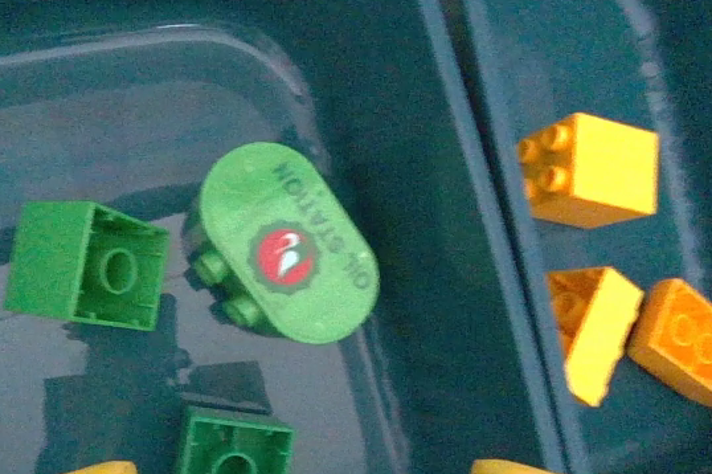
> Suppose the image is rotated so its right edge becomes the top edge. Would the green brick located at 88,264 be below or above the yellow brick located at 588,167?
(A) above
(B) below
(B) below
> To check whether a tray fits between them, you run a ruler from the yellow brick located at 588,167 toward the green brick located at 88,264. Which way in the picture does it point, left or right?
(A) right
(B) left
(B) left
